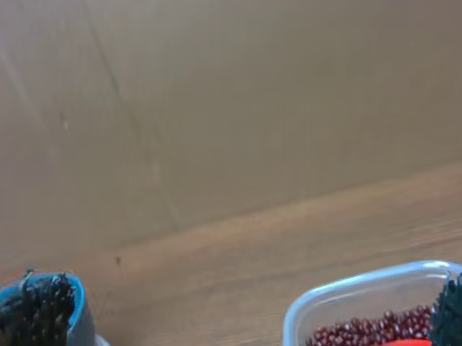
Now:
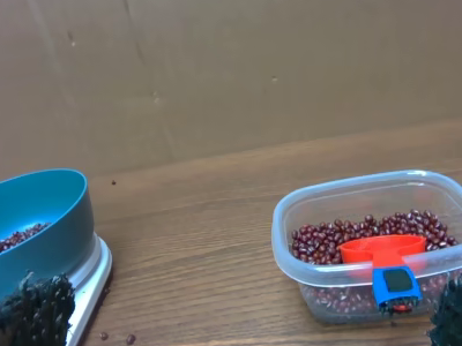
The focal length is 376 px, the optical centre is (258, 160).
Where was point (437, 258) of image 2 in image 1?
out of view
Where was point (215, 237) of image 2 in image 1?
[225, 330]
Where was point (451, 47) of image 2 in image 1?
[455, 90]
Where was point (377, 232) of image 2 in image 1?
[399, 332]
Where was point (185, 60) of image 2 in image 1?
[180, 130]
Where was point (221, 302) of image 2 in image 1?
out of view
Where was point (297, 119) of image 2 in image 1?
[302, 177]
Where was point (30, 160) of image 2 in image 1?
[34, 242]
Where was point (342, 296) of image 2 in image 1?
out of view
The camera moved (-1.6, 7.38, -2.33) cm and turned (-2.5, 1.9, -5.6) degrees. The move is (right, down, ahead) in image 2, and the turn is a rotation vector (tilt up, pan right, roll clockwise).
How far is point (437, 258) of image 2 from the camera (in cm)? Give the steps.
Same point in image 1: out of view, so can't triangulate
Depth by eye: about 24.7 cm
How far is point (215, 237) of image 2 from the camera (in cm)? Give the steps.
Same point in image 1: (225, 330)
Lens distortion: small
Corrected for the turn = (225, 330) rotated by (2.5, -1.9, 5.6) degrees = (198, 307)
Parallax in y = 307 - 237 = 70 px
Pixels from centre = 307 - 160 = 147 px
Depth = (focal length * move down - pixels from centre * move ahead) / parallax = (376 * 7.38 - 147 * (-2.33)) / 70 = (2774.88 - (-342.51)) / 70 = 3117.39 / 70 = 44.5 cm
